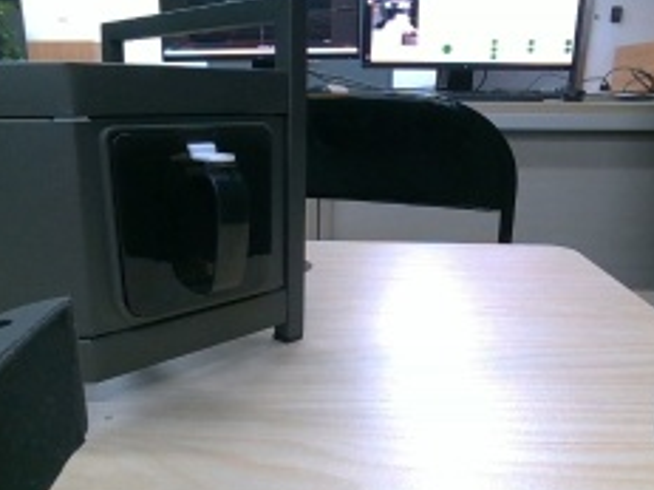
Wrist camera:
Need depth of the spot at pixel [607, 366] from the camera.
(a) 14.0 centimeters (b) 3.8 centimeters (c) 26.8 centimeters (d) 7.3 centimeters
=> (c)
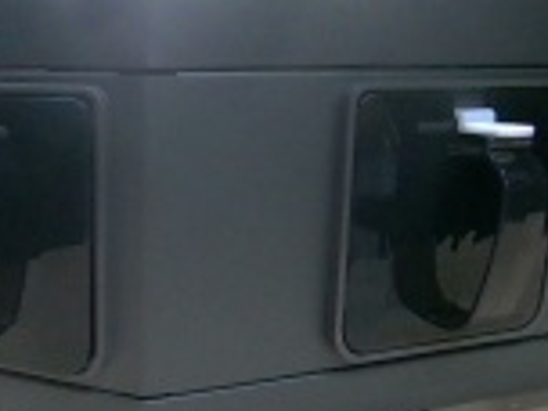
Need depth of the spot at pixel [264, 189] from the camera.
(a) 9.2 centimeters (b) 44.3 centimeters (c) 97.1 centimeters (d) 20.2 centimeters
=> (d)
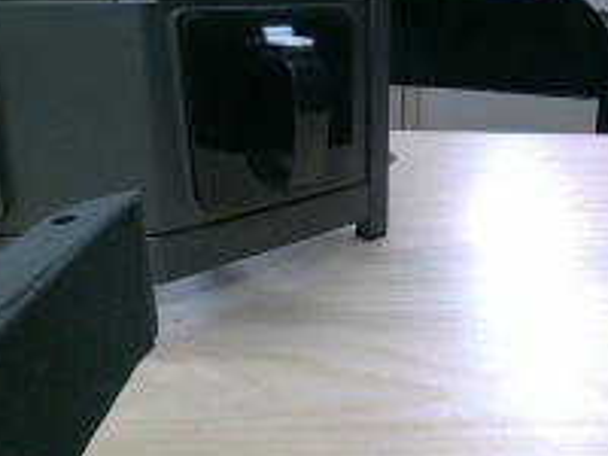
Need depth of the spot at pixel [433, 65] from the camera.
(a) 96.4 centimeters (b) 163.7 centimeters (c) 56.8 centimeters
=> (a)
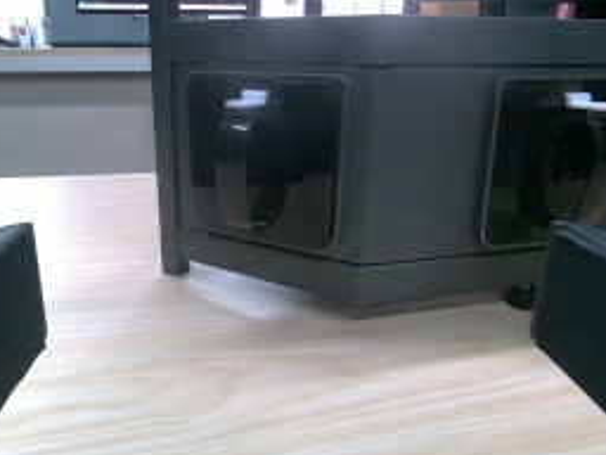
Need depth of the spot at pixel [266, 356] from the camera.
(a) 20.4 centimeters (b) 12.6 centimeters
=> (a)
